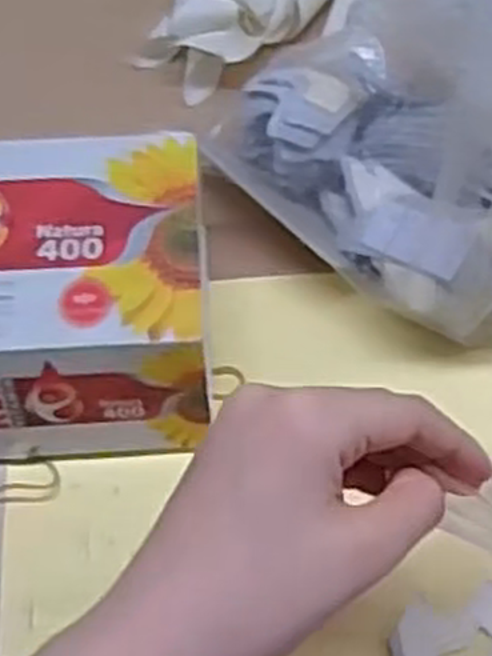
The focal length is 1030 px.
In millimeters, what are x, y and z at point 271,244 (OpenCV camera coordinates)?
(13, -41, 507)

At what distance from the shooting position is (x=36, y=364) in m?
0.414

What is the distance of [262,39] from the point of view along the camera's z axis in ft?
1.773

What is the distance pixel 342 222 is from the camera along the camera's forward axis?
486 millimetres

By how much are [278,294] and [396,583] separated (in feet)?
0.487

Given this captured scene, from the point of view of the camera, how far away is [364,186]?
48.1 centimetres

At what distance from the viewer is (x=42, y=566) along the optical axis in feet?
1.412

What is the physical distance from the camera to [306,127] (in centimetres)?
47.5

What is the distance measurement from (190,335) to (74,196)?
8.4 cm

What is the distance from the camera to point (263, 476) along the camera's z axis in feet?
0.958

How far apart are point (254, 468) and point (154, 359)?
0.131 meters

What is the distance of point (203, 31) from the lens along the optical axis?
1.746ft

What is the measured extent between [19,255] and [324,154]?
5.76 inches

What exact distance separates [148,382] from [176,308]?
0.032 m

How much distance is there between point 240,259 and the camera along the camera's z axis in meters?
0.505

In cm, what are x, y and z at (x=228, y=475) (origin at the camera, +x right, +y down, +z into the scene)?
(-0.5, 4.2, 29.6)

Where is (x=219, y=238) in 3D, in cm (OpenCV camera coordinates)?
(-1.2, -4.4, 50.5)
